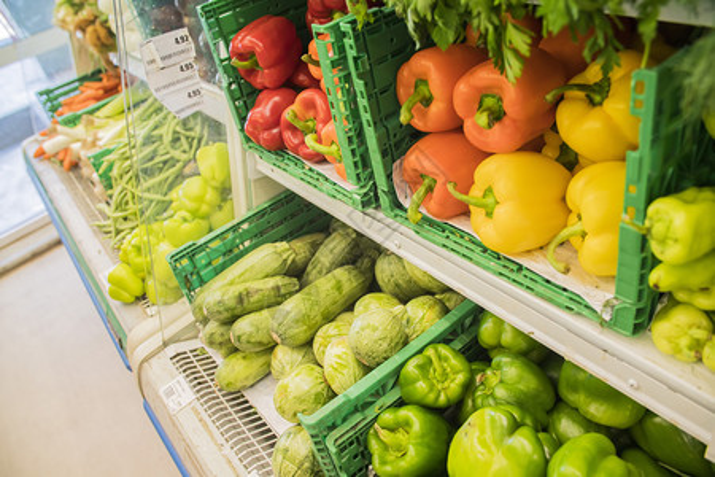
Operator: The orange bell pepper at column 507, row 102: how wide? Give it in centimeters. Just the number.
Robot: 7.9
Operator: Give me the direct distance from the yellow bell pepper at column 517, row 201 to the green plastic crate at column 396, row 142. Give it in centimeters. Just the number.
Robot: 16.4
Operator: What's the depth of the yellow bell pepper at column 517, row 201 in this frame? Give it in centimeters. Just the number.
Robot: 67.7
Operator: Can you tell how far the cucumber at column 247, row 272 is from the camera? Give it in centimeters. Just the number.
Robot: 103.3
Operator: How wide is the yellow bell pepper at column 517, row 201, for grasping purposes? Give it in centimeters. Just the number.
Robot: 8.9
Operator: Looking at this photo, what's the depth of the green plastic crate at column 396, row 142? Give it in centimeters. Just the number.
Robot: 79.0
